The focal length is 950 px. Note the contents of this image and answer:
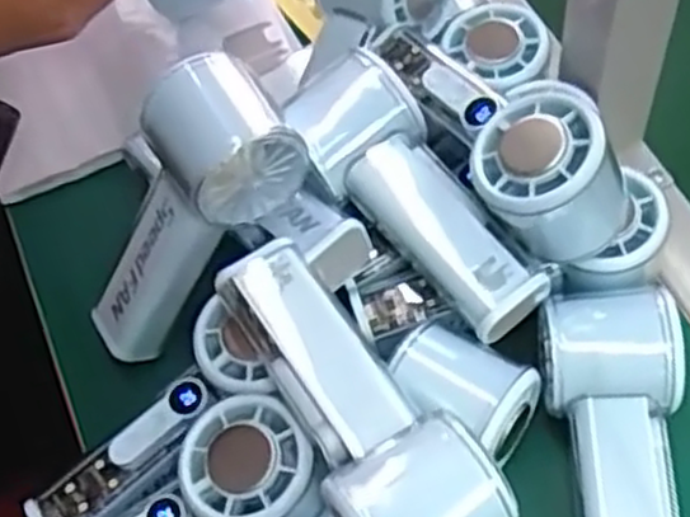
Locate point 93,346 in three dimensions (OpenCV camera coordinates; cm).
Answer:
(-15.6, 5.4, 59.5)

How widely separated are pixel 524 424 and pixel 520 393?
29 mm

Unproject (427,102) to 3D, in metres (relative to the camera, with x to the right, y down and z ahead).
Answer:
(0.040, -0.076, 0.462)

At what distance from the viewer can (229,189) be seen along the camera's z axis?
1.342 ft

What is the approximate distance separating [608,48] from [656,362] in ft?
0.50

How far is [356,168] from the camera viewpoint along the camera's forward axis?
0.44m

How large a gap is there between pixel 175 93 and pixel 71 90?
20.3cm

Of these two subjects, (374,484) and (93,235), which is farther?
(93,235)

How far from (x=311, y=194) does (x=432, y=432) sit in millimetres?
139

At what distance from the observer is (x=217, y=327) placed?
1.406 ft

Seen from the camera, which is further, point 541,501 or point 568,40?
point 568,40

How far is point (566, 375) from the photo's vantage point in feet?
1.36

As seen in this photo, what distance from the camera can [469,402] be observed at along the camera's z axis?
0.40 m

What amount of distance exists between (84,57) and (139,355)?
206 millimetres

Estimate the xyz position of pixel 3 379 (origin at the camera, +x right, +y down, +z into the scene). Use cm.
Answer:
(-24.3, 8.6, 68.6)

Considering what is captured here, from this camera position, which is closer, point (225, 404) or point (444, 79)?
point (225, 404)

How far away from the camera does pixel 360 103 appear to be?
43.8cm

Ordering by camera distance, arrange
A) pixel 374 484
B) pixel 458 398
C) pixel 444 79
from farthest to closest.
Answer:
1. pixel 444 79
2. pixel 458 398
3. pixel 374 484

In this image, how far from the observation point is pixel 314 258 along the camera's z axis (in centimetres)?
43.0

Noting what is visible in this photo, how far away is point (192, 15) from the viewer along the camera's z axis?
23.85 inches

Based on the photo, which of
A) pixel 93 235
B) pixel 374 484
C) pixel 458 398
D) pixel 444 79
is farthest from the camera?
pixel 93 235

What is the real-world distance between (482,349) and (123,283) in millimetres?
176

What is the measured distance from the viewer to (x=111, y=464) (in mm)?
426
